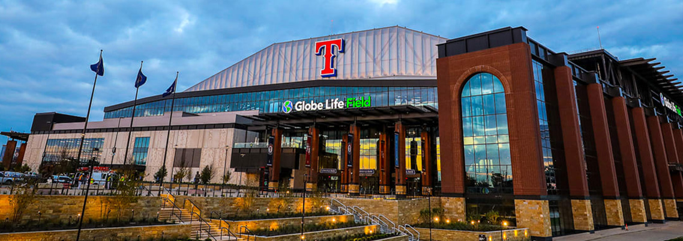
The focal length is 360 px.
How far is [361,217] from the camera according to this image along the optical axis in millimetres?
35625

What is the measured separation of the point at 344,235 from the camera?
2952cm

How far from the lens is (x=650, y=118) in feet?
193

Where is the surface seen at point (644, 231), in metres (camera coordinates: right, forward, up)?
(32.42, 38.50, -11.86)

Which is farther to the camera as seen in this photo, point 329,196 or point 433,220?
point 329,196

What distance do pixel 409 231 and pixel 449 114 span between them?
13034 mm

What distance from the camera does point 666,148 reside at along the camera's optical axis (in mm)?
61688

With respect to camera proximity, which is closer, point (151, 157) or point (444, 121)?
point (444, 121)

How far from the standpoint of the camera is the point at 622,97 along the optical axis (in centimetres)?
4988

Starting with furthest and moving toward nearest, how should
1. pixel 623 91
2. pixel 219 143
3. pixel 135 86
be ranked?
pixel 219 143 → pixel 623 91 → pixel 135 86

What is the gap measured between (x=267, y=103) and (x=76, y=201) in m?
51.0

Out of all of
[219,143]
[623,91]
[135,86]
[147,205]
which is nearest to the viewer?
[147,205]

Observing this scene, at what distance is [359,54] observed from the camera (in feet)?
244

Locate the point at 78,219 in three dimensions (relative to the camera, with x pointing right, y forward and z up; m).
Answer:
(-16.24, 22.28, -6.12)

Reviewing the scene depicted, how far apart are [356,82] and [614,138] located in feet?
128

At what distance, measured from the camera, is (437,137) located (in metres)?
56.1

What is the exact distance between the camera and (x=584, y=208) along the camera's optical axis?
35.3m

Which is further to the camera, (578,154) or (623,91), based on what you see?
(623,91)

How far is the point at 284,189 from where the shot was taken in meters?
38.2

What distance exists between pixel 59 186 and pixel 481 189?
139 ft

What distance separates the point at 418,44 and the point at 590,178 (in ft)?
129

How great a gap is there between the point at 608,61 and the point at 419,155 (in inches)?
1172

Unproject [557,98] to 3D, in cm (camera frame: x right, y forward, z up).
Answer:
(2340, 3897, 234)
